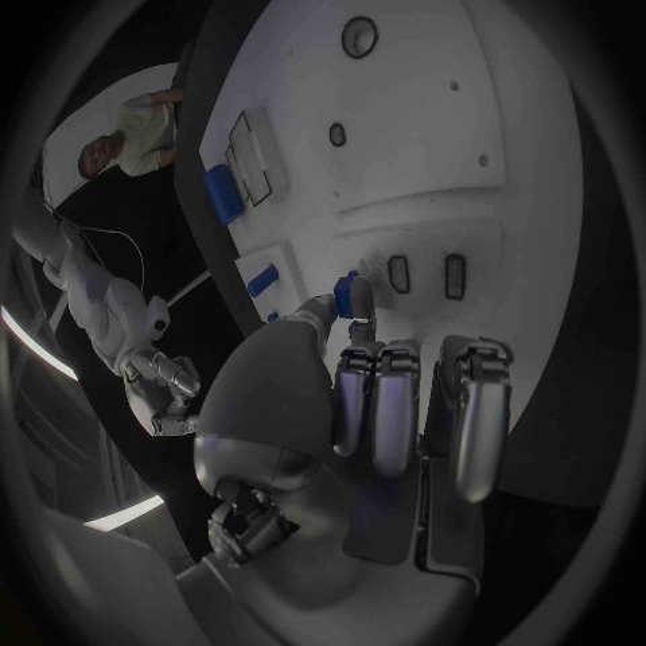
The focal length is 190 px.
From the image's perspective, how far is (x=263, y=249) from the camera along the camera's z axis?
21.4 cm

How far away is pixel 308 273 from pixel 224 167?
0.16 meters

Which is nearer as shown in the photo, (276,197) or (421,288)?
(421,288)

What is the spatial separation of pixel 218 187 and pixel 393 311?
0.23 m

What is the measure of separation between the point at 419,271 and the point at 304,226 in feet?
0.36

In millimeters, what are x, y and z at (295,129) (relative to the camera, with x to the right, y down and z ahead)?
(-24, -120, 111)

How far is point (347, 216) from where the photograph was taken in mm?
130

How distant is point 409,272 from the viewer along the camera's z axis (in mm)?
113

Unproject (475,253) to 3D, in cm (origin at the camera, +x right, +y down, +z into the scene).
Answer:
(8.0, -3.0, 7.7)

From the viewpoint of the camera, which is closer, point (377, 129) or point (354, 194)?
point (377, 129)

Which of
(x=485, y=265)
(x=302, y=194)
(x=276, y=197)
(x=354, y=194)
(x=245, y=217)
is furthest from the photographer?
(x=245, y=217)

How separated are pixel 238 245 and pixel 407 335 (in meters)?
0.28

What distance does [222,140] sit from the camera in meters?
0.17

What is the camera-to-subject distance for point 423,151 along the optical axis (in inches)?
2.72

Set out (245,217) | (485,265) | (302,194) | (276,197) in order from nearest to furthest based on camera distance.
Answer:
(485,265) < (302,194) < (276,197) < (245,217)

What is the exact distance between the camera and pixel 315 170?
0.12 m

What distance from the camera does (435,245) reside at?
9.1cm

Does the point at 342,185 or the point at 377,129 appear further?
the point at 342,185

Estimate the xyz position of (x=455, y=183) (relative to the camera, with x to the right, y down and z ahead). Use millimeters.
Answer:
(64, -55, 67)

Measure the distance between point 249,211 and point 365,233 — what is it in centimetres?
16.9

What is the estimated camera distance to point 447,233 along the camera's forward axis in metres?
0.08

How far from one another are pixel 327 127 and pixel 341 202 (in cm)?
4.3

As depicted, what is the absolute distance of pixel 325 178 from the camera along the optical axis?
116 millimetres
